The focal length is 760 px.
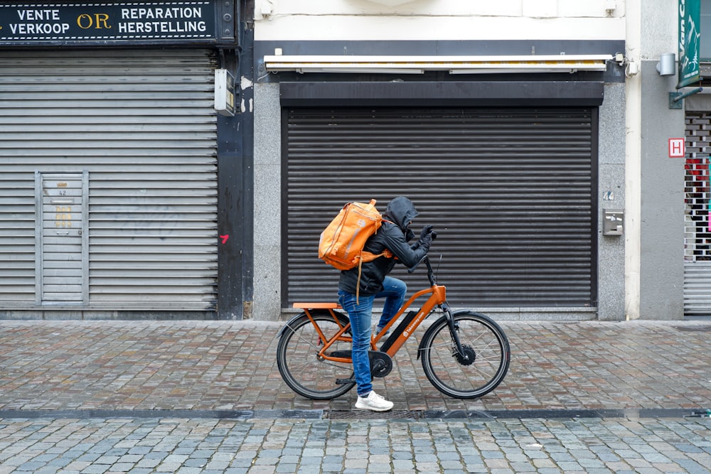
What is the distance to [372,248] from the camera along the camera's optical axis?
5.91 m

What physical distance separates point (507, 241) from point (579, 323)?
1499 millimetres

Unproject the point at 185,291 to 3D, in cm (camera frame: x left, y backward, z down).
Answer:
(240, -1070, 76)

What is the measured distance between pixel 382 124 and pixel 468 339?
5.02 metres

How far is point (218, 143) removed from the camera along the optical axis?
34.7 feet

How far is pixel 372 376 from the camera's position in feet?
20.3

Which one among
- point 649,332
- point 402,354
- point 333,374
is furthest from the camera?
point 649,332

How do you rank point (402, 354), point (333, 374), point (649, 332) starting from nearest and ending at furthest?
point (333, 374) < point (402, 354) < point (649, 332)

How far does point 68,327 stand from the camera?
9984 mm

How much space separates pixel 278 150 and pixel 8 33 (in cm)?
399

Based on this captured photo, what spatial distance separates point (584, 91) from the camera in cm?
1038

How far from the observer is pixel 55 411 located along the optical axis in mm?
6000

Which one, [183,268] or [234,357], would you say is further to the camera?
[183,268]

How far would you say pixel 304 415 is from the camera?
5.90 metres

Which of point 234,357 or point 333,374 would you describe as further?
point 234,357

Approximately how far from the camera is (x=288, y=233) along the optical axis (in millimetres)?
10727

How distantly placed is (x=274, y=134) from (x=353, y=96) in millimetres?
1224

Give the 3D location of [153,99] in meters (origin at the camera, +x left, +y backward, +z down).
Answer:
(2.83, -10.59, -1.93)

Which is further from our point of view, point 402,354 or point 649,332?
point 649,332

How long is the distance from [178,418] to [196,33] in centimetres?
619

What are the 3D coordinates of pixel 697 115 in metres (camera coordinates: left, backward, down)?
(-4.84, -10.73, -1.72)

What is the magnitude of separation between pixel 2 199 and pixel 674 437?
923cm

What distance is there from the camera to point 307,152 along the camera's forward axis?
10.7 metres
